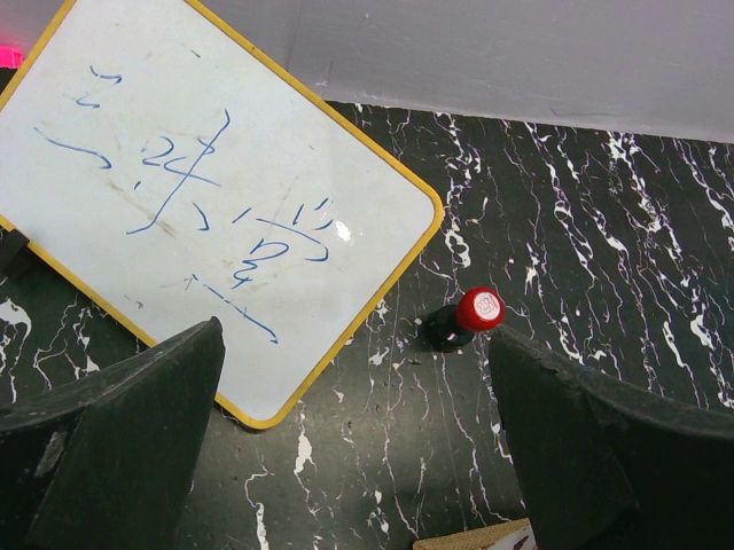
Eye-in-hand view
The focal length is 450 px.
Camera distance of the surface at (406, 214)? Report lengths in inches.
Looks like 11.9 inches.
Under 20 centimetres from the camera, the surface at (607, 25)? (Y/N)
N
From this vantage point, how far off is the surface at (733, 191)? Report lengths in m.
Maybe 0.644 metres.
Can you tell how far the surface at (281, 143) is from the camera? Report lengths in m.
I'd estimate 0.305 metres.
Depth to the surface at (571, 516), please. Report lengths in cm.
Maybe 8.7 centimetres.
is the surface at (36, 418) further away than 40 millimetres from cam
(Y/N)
Y
